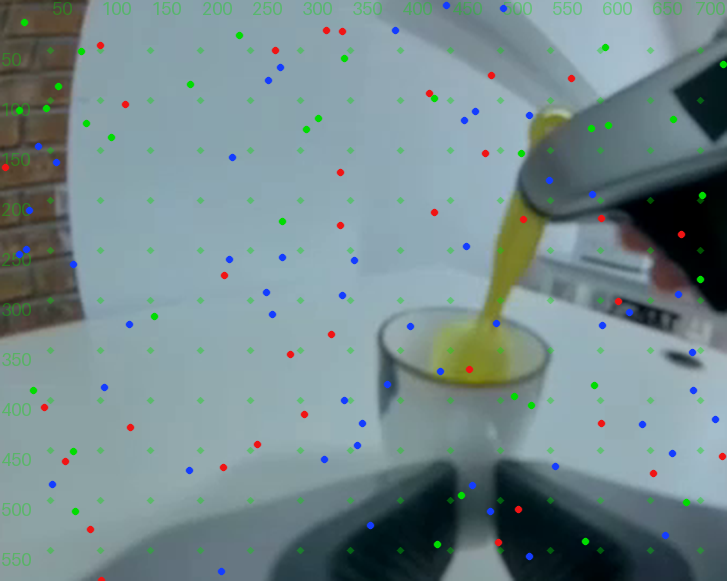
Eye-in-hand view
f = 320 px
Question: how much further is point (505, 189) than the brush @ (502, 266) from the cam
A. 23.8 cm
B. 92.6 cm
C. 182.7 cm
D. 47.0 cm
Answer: B

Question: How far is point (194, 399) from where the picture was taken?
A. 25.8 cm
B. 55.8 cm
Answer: A

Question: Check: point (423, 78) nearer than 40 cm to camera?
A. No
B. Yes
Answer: A

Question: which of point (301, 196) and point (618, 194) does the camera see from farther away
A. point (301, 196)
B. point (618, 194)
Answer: A

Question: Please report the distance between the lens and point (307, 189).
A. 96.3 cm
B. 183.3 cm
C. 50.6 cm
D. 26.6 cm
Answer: C

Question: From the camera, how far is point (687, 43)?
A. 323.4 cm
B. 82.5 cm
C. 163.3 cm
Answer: C

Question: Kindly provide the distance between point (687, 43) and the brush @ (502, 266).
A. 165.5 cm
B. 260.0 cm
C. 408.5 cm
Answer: C

